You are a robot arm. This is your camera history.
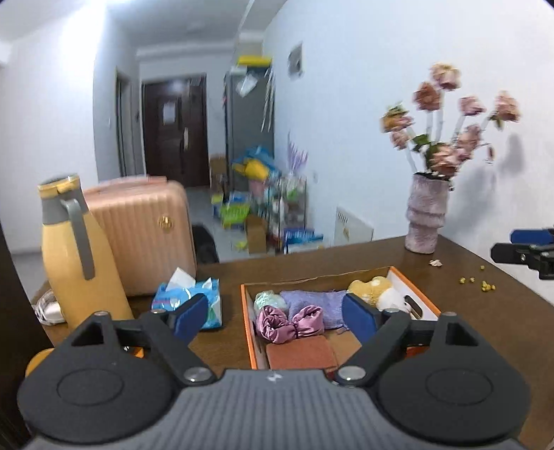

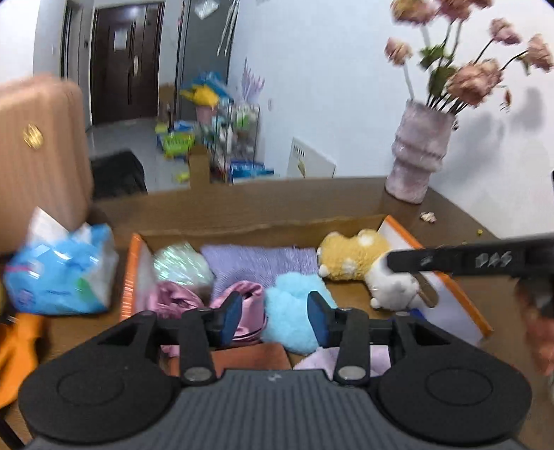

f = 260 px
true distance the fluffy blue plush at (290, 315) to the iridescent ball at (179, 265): 11.7 centimeters
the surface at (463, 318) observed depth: 22.8 centimeters
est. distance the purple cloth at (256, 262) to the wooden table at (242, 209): 18.8 centimeters
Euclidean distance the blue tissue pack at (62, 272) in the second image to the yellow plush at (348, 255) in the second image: 32.9 centimeters
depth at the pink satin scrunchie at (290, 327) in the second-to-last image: 40.3 centimeters
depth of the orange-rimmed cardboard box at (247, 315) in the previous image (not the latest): 40.8 centimeters
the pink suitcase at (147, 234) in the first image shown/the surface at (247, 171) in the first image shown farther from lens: The surface at (247, 171) in the first image shown
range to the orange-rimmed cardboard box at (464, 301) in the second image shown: 23.3 centimeters
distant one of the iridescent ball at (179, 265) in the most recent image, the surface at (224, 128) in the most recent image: The surface at (224, 128) in the most recent image
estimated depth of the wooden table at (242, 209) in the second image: 45.1 centimeters
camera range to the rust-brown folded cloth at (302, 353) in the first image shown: 37.1 centimeters
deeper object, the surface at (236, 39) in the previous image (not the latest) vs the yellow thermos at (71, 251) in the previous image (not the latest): The surface at (236, 39) in the previous image (not the latest)
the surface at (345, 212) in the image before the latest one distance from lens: 164.3 centimeters
